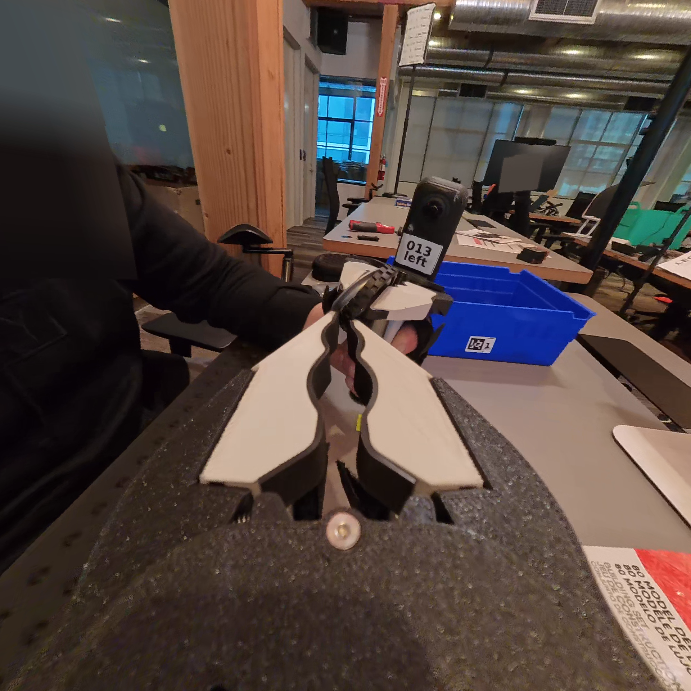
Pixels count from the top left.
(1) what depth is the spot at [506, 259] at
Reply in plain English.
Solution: The distance from the camera to the spot at [506, 259] is 0.834 meters.
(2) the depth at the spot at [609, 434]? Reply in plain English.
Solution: The spot at [609, 434] appears at a camera distance of 0.356 meters.
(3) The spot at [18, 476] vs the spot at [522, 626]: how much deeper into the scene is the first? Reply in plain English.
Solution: The offset in depth of the spot at [18, 476] relative to the spot at [522, 626] is 0.217 meters.
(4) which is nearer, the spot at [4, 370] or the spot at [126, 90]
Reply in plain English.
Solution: Between the spot at [4, 370] and the spot at [126, 90], the one closer to the camera is the spot at [4, 370].
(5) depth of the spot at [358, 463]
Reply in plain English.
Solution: From the lens, the spot at [358, 463] is about 0.080 meters away.
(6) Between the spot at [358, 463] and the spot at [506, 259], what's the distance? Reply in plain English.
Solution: Measured in 3D, the distance from the spot at [358, 463] to the spot at [506, 259] is 0.925 meters.
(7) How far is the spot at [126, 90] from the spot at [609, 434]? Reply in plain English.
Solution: As the crow flies, the spot at [126, 90] to the spot at [609, 434] is 3.439 meters.
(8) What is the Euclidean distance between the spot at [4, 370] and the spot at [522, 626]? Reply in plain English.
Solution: A string stretched from the spot at [4, 370] to the spot at [522, 626] would measure 0.370 meters.
